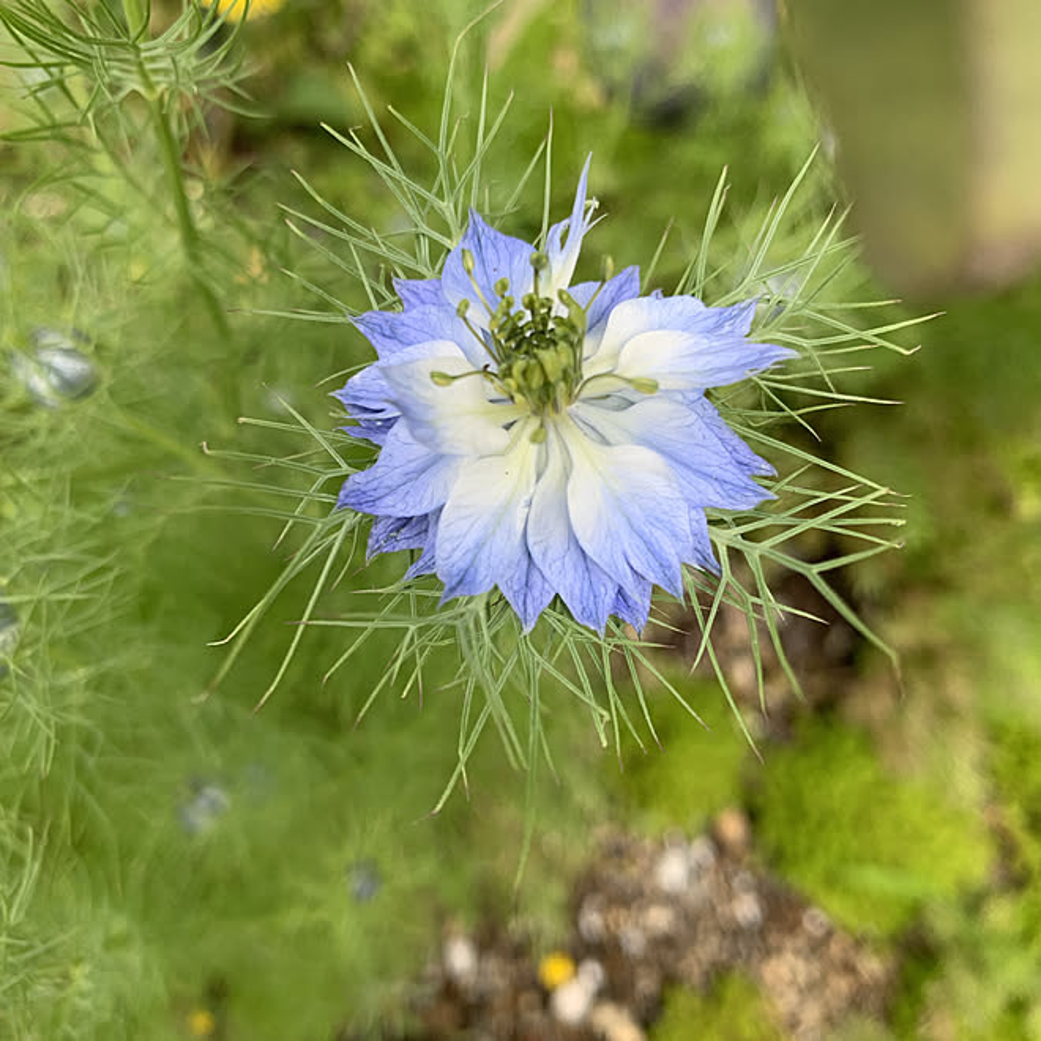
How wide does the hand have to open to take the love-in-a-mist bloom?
40 mm
